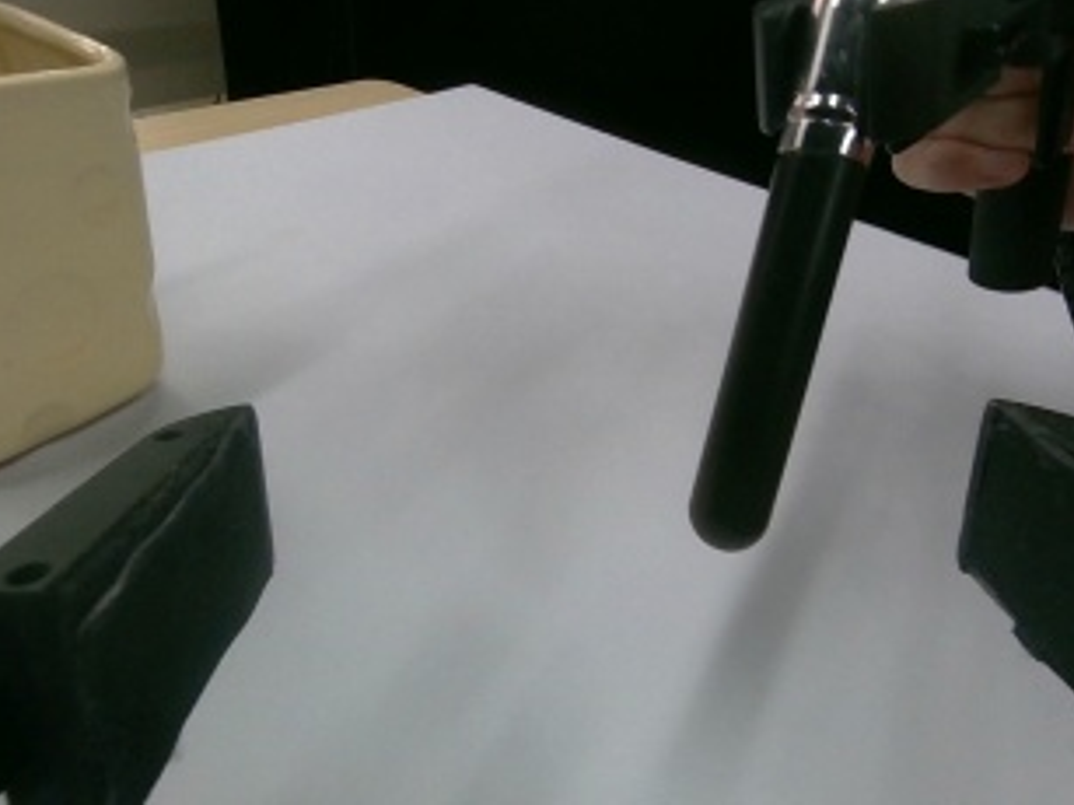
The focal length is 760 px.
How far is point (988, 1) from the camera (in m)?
0.131
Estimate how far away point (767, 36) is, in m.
0.141
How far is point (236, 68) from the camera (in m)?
1.312
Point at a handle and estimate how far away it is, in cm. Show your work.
Position in the image: (820, 176)
Opposite edges: (717, 547), (825, 155)
Apparent span = √((825 − 717)² + (547 − 155)²) = 407 px
Actual span ≈ 7.6 cm
Depth = focal length × actual span / apparent span = 760 × 7.6 / 407 = 14.2 cm
